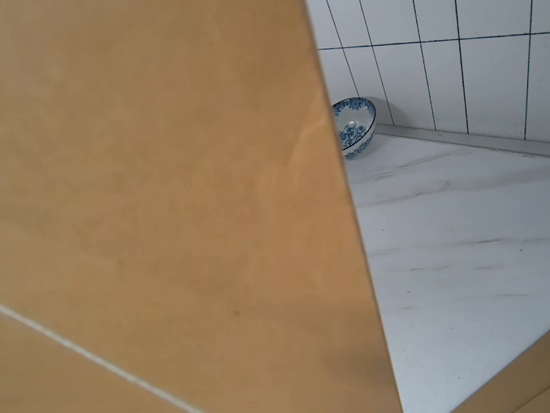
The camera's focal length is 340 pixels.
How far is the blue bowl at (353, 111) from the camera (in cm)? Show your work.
Physical size ≈ 10.2 cm
Edges: (351, 97), (363, 151)
Size in pixels = √((363 − 351)² + (151 − 97)²) = 55 px
Distance from the camera = focal length × physical size ÷ size in pixels = 340 × 10.2 ÷ 55 = 63.1 cm
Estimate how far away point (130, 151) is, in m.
0.064
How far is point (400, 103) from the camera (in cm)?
57.5
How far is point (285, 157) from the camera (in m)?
0.063
